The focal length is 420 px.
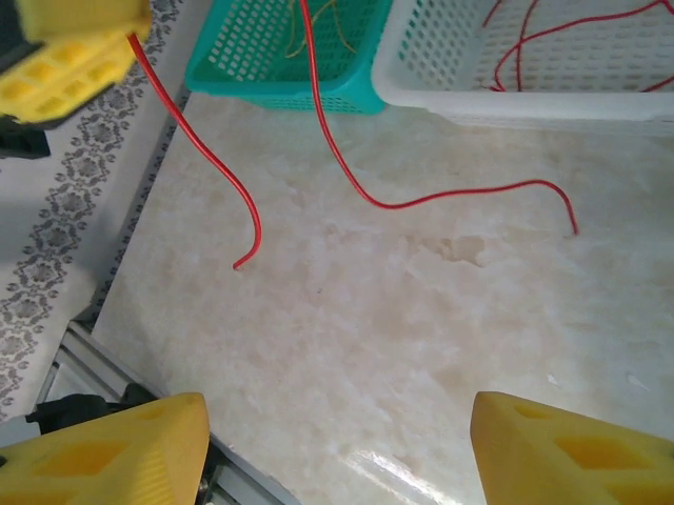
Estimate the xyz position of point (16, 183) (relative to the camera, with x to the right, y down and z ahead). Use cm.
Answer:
(-45.8, -10.5, 58.5)

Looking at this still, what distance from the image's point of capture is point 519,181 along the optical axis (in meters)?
0.365

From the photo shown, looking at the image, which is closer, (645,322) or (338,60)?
(645,322)

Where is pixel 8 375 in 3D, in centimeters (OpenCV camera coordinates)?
(-51.0, 18.4, 63.7)

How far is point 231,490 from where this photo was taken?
1.438 feet

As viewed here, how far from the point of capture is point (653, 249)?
30.2 centimetres

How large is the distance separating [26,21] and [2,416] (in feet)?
2.461

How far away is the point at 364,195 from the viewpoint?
44.2 centimetres

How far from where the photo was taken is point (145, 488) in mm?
65

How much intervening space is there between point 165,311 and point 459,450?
0.416 meters

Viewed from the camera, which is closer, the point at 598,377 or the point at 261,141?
the point at 598,377

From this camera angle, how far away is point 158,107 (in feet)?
2.351

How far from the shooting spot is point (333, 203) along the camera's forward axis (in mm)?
466

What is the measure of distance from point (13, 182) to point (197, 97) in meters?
0.292

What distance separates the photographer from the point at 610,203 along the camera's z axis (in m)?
0.324

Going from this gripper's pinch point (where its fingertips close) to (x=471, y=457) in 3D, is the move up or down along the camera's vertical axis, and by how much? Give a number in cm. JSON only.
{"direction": "down", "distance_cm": 12.4}

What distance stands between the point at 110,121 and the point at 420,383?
0.626m

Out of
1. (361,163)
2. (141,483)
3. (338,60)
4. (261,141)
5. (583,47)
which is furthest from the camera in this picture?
(261,141)

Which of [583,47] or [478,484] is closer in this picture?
[478,484]

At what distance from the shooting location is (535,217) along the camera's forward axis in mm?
350

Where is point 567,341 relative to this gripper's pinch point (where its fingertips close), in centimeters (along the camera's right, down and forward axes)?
(17.5, 2.9, 22.2)

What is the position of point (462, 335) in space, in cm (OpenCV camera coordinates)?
(10.8, 6.7, 35.6)

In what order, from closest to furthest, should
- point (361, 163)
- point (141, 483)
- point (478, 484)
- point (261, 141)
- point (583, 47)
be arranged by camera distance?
1. point (141, 483)
2. point (478, 484)
3. point (583, 47)
4. point (361, 163)
5. point (261, 141)

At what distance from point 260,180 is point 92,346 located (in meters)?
0.383

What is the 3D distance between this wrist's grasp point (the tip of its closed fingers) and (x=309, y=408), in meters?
0.344

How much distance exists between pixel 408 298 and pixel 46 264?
22.75 inches

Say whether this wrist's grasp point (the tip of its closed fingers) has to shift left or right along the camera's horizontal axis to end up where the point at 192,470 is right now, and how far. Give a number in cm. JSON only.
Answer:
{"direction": "left", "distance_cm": 3.1}
